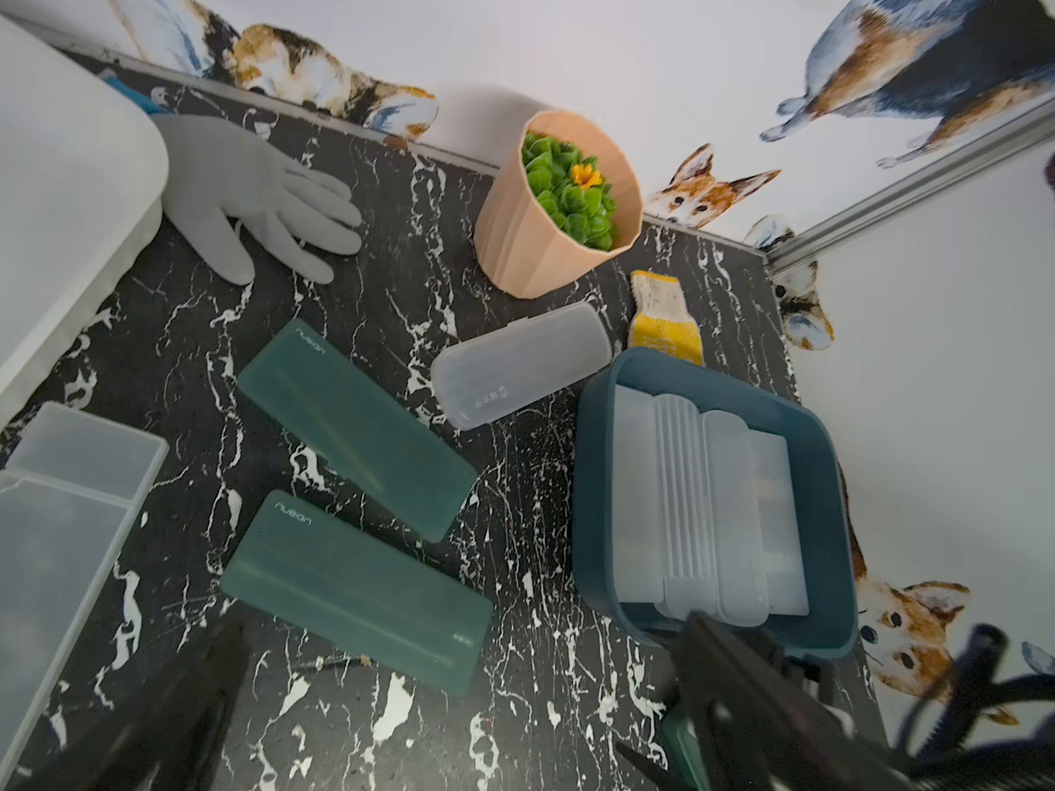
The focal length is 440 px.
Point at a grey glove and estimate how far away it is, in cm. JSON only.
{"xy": [250, 192], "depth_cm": 35.9}
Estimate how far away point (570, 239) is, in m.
0.36
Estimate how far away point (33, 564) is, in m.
0.25
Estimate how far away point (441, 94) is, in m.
0.47
